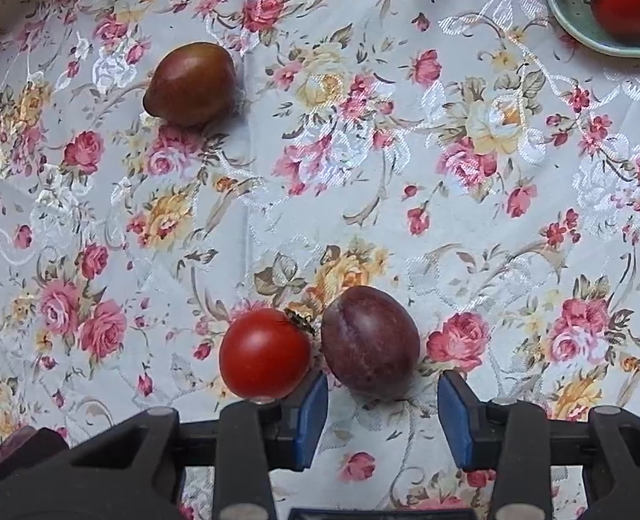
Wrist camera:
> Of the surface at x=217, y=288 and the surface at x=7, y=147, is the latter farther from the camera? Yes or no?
yes
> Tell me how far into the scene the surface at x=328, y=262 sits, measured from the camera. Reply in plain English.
I'd estimate 7.1in.
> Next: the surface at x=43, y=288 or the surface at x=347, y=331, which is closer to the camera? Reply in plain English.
The surface at x=347, y=331.
